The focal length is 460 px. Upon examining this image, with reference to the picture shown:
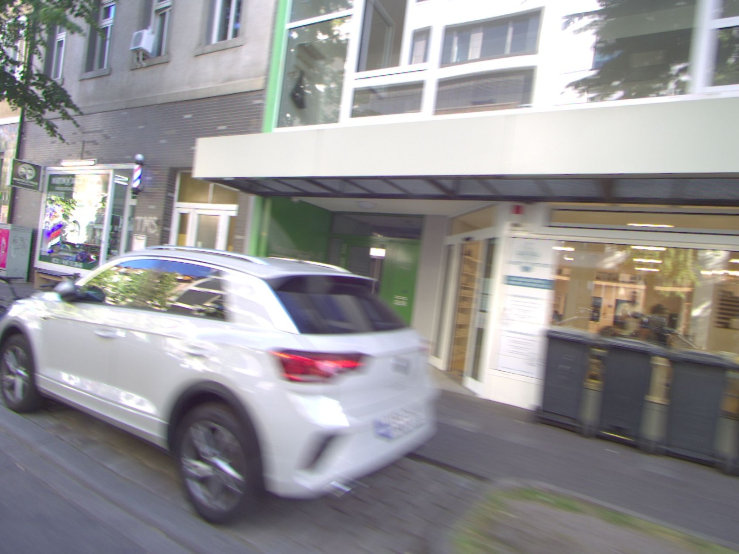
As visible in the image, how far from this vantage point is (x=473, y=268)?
9718 mm

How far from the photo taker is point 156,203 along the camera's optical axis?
394 inches

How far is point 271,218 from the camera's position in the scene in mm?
8281

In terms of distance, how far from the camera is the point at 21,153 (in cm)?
1364

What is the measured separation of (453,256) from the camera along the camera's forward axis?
27.8 feet

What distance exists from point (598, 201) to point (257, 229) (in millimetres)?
5566

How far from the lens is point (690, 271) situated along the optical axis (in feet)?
42.1

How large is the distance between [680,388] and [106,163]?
12.1m

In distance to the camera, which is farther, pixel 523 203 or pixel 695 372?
pixel 523 203

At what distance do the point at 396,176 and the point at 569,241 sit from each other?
2302 millimetres

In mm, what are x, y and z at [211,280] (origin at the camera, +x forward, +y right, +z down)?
(2912, -1009, 25)

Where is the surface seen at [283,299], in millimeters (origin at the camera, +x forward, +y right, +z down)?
(2733, -516, 134)

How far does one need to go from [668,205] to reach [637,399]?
208 cm

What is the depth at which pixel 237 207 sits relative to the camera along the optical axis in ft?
29.4

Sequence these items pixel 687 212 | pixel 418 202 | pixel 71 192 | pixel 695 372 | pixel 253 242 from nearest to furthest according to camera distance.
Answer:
1. pixel 695 372
2. pixel 687 212
3. pixel 418 202
4. pixel 253 242
5. pixel 71 192

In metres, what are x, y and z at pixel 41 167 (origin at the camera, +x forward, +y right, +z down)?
(12.64, -9.01, -2.89)

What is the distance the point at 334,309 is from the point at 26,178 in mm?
13417

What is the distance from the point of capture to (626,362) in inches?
184

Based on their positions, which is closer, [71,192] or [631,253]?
[631,253]

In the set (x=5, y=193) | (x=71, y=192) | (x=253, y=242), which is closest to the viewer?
(x=253, y=242)

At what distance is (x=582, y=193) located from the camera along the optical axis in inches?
213

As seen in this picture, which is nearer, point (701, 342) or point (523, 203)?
point (523, 203)

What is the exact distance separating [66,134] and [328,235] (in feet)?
26.7
